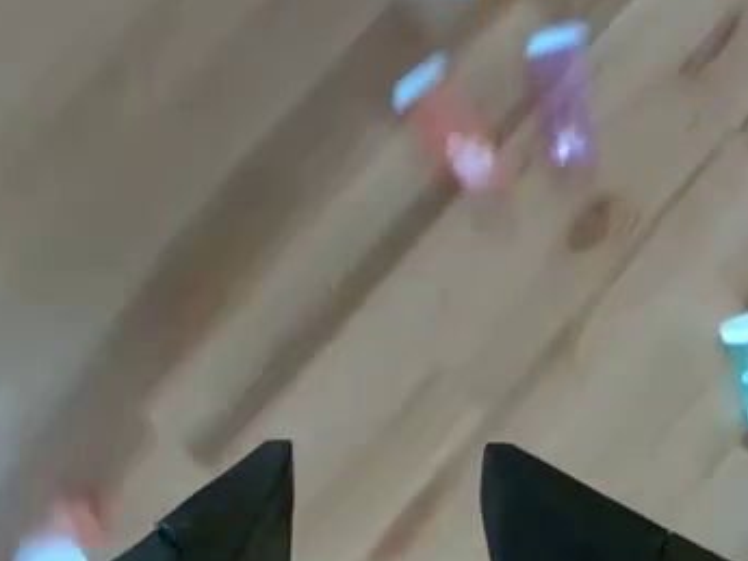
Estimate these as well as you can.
> If the gripper sweeps from the far right of the camera view to the far left, does it pass the pink bottle near (556, 53) before or after passing its current position?
Before
> Measuring horizontal pixel position from the image's left edge, is the pink bottle near (556, 53) nearer to that edge than the small orange bottle near (430, 102)?
No
